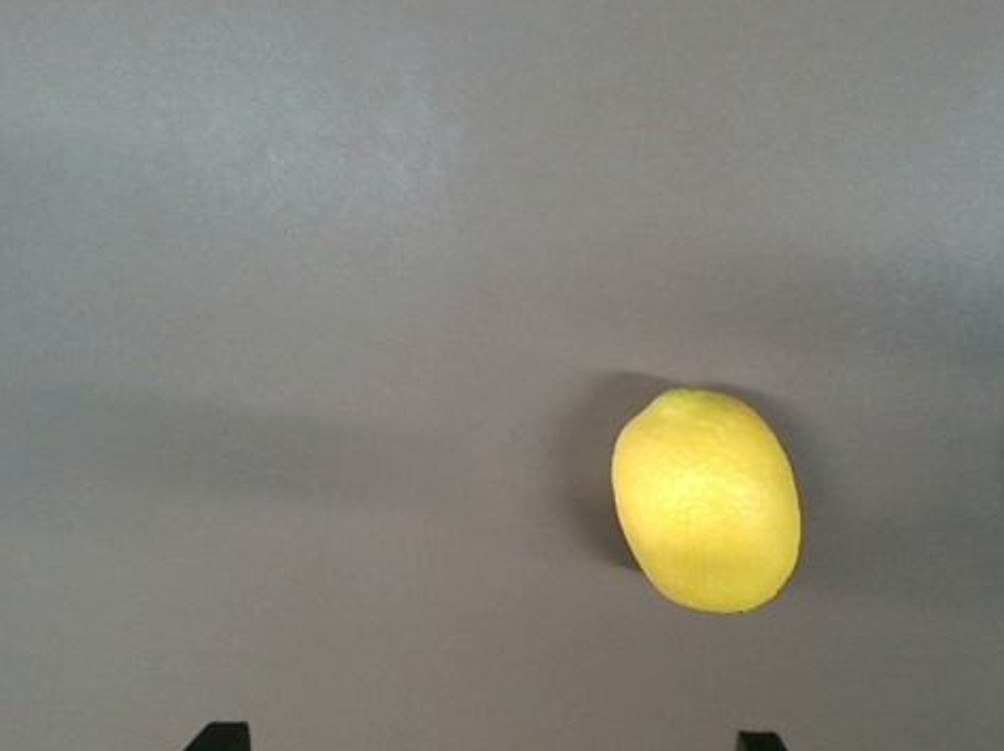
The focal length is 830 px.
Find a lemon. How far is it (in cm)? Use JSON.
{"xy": [701, 476], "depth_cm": 26.7}
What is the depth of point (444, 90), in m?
0.292
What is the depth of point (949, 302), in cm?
30.3
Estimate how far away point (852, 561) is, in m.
0.334
